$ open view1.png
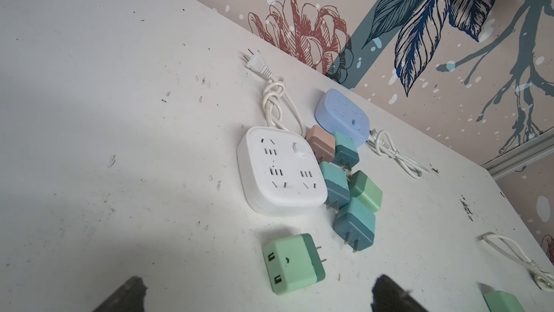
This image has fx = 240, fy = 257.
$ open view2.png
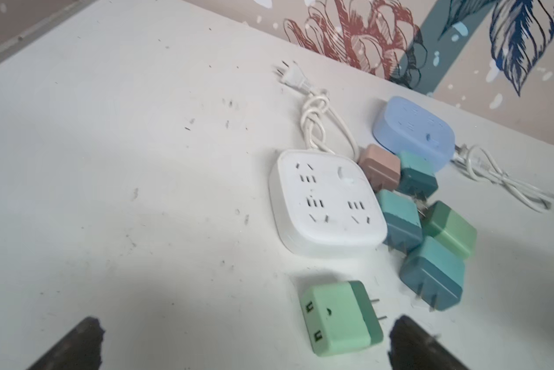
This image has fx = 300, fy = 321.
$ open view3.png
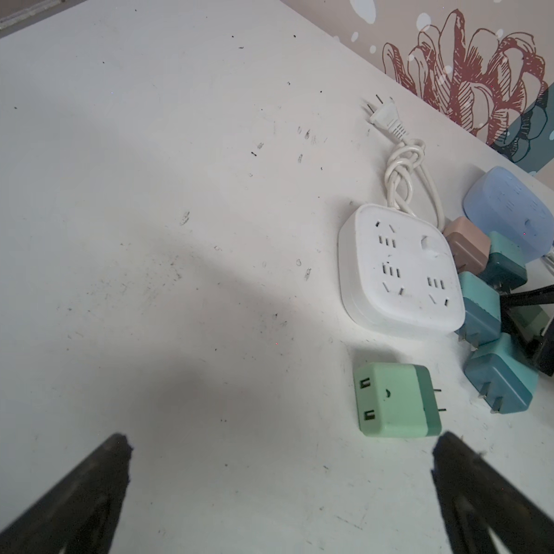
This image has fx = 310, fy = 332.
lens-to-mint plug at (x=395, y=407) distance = 18.9 centimeters
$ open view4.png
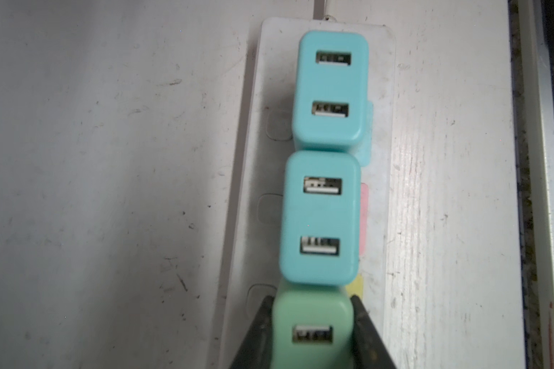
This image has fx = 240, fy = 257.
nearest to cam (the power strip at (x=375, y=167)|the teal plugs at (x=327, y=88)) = The teal plugs
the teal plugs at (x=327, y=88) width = 2.6 centimeters
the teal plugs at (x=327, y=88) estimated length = 4.2 centimeters
